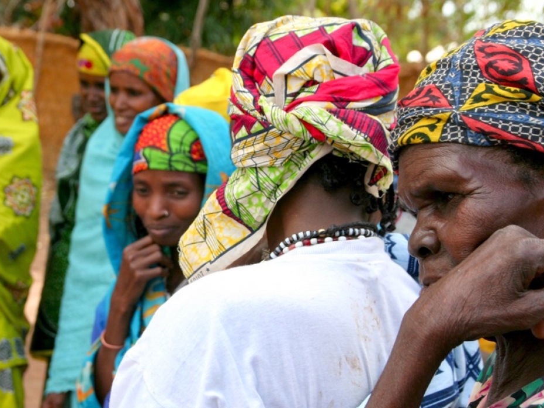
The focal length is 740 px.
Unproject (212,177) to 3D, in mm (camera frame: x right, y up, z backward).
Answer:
(-230, 101, -2891)

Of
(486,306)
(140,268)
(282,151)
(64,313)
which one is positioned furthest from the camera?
(64,313)

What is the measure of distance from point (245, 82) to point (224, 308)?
0.76 m

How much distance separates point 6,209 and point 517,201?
11.3ft

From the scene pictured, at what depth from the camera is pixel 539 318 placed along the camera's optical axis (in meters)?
1.15

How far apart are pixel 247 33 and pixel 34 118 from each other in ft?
9.12

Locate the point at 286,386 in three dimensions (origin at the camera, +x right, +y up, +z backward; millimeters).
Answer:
(30, -388, -1583)

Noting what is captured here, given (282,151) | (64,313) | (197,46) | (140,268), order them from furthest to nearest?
1. (197,46)
2. (64,313)
3. (140,268)
4. (282,151)

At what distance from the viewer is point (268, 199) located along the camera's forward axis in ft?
6.33

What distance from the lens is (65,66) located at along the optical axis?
952cm

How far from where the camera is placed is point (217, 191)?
6.97 feet

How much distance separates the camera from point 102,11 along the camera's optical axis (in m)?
7.51

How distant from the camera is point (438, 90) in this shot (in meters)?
1.39

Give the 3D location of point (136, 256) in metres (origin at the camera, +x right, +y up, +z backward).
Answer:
(-0.54, -0.21, -2.96)

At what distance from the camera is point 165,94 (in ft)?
14.2

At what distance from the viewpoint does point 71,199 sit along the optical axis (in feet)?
15.5

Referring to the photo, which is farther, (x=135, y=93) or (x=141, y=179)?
(x=135, y=93)

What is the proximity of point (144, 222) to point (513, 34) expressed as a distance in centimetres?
189

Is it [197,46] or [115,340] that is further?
[197,46]

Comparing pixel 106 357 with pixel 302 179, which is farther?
pixel 106 357

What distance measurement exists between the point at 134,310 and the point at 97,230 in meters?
1.33

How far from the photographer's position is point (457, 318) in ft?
4.02

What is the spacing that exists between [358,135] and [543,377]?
773mm
